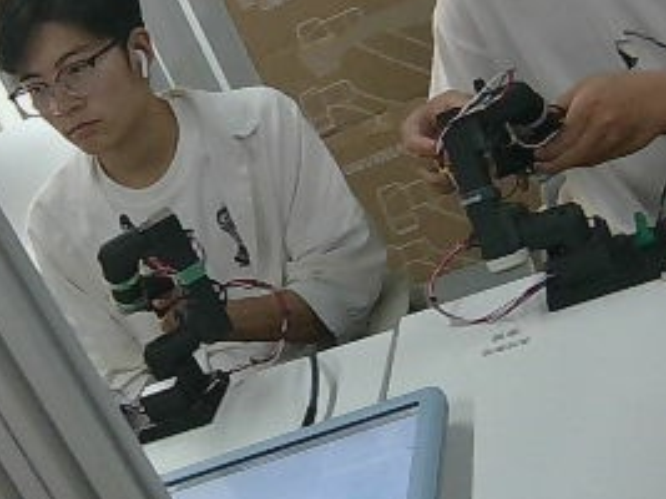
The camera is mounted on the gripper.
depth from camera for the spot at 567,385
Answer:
The spot at 567,385 has a depth from the camera of 95.3 centimeters.
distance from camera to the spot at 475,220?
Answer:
The spot at 475,220 lies at roughly 112.2 centimeters from the camera.
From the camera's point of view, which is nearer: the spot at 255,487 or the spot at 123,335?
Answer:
From the camera's viewpoint, the closer of the spot at 255,487 and the spot at 123,335 is the spot at 255,487.
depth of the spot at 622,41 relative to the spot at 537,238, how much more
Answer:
The camera's distance to the spot at 622,41 is greater than its distance to the spot at 537,238 by 28.5 centimeters.
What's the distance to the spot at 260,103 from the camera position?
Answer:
Along the camera's viewing axis, the spot at 260,103 is 152.0 centimeters out.
